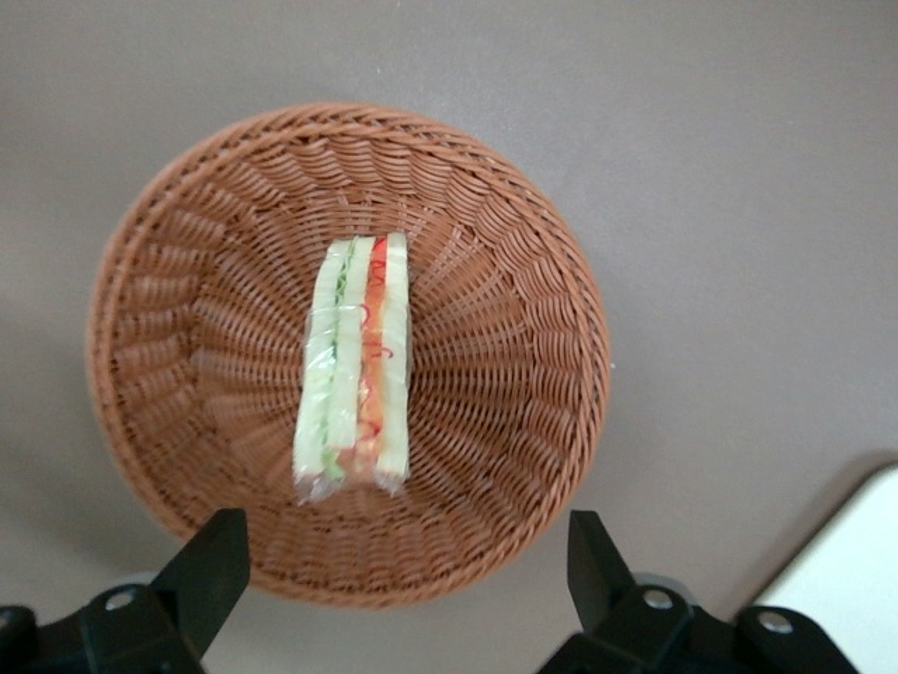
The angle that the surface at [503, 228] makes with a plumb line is 31 degrees.
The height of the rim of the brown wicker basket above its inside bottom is 42 mm.
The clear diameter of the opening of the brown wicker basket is 273 mm.
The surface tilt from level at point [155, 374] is 61 degrees.
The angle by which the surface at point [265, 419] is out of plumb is 81 degrees.
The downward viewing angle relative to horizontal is 78 degrees.
